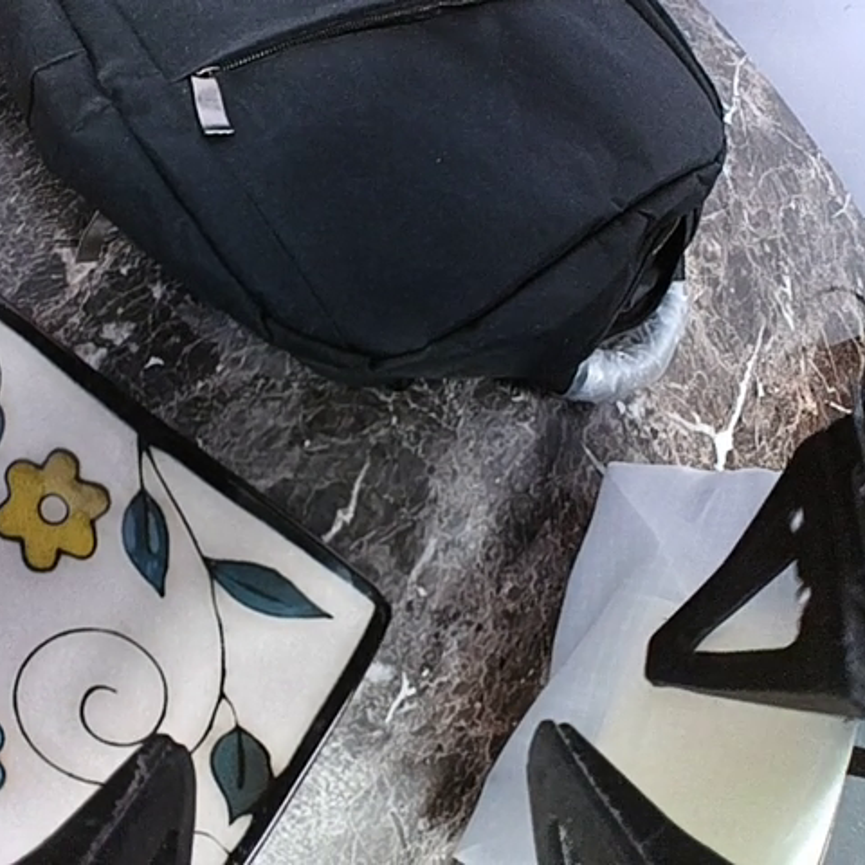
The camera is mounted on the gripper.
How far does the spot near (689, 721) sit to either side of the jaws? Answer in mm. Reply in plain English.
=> The lateral offset of the spot near (689, 721) from the gripper fingertips is 99 millimeters to the right.
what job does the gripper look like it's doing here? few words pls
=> probably handling items on a table
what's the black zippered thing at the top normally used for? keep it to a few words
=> carrying belongings
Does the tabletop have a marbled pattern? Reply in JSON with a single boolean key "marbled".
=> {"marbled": true}
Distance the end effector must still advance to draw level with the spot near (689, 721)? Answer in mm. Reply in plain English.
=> The along-axis distance from the fingertips to the spot near (689, 721) works out to 42 millimeters.
